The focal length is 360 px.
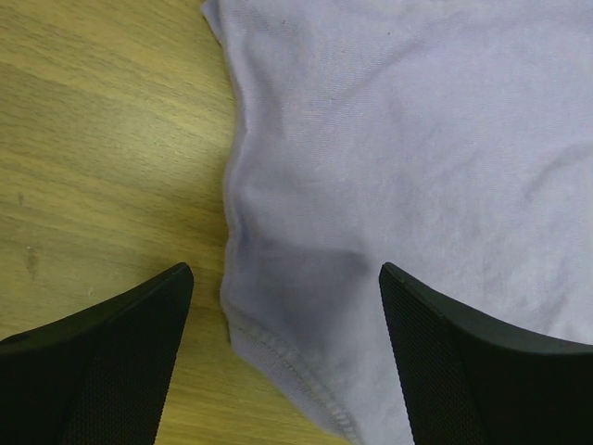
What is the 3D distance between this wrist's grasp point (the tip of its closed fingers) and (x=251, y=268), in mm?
16

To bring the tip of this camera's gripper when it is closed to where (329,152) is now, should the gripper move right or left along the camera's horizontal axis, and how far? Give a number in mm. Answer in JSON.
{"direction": "right", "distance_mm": 19}

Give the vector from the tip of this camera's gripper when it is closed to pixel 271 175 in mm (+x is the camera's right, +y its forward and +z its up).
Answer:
(-5, 0, 40)

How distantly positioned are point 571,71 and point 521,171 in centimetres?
5.5

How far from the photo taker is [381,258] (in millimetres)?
163

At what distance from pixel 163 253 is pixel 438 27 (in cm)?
15.5

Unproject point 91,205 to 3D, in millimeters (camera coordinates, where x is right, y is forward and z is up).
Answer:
(-87, 151, 9)

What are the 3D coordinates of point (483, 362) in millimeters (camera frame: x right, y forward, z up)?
(34, 66, -25)

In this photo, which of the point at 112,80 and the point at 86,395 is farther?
the point at 112,80

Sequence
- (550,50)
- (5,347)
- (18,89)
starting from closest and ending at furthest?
1. (5,347)
2. (18,89)
3. (550,50)

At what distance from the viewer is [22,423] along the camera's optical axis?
62 millimetres

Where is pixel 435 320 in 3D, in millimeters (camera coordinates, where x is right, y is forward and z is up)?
(34, 90, -23)

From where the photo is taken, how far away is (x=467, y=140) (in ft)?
0.542

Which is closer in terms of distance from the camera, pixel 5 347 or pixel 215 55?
pixel 5 347

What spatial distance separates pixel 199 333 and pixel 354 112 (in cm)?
12.0

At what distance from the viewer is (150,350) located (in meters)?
0.108

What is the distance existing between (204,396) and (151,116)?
13.0 cm

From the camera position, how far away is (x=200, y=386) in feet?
0.559

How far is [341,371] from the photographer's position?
0.162 m

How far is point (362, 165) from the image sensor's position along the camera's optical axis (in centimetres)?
15.6

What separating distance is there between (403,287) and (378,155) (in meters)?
0.065

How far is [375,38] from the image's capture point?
14.7cm

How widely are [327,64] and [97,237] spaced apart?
0.391 feet

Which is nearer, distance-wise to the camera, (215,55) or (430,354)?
(430,354)

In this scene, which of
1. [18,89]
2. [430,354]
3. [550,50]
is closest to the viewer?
[430,354]

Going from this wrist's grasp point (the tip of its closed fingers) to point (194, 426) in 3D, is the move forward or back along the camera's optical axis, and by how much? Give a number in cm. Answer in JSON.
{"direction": "forward", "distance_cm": 2.3}

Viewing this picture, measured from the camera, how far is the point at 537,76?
0.561ft
